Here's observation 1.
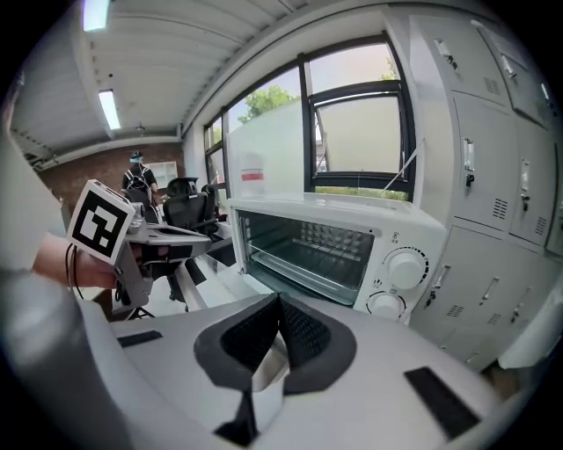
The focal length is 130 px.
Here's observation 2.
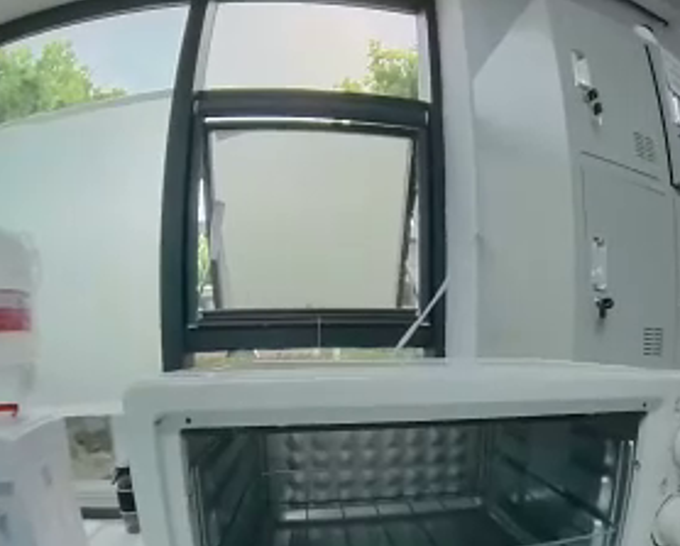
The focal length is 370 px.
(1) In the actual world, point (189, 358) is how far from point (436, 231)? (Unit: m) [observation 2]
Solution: about 0.97 m
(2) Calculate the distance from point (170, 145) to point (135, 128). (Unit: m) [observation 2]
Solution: about 0.21 m
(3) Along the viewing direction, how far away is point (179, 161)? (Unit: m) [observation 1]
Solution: about 2.86 m
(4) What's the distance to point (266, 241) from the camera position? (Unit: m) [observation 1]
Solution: about 0.45 m
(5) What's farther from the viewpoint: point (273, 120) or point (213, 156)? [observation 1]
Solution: point (213, 156)
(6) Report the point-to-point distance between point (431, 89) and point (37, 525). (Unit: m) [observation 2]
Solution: about 1.83 m
